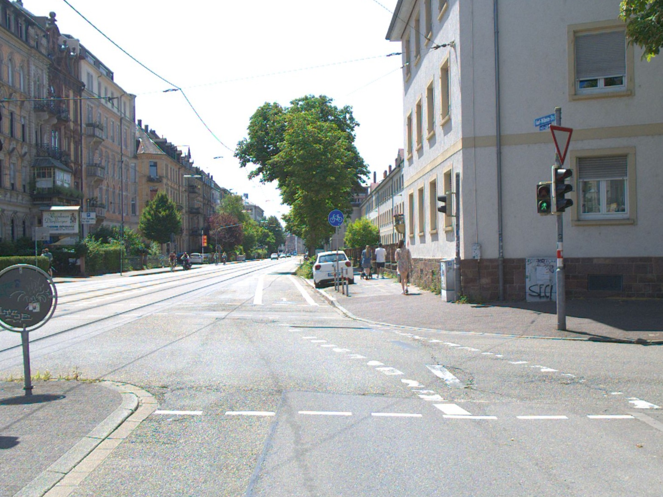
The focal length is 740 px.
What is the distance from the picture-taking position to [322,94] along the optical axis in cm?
5997

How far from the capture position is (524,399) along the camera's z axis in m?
7.97

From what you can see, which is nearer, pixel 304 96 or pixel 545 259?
pixel 545 259

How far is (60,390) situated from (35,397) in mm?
321

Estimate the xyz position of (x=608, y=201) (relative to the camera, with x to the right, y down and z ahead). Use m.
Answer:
(6.95, -1.13, 18.55)

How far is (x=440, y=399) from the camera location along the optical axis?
7.82 meters

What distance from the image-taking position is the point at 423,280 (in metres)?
25.5

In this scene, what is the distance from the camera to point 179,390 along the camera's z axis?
26.3 ft

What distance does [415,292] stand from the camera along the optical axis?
2375 centimetres

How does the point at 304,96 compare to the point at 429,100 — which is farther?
the point at 304,96

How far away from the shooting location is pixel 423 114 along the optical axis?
2585 centimetres

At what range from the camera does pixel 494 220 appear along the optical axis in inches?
755

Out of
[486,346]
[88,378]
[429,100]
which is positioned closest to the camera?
[88,378]

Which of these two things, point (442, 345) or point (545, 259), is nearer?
point (442, 345)

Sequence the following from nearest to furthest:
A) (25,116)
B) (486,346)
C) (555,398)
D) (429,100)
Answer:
(555,398) → (486,346) → (429,100) → (25,116)

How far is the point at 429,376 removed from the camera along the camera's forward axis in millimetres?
9127

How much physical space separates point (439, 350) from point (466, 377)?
2419 millimetres

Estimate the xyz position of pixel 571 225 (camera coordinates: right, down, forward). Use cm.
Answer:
(604, -55, 1858)

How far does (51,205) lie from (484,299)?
154ft

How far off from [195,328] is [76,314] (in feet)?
18.0

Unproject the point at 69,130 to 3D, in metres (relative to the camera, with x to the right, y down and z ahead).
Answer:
(-23.86, -10.28, 67.26)

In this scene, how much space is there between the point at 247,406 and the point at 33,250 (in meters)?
48.3

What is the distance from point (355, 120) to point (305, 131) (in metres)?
12.0
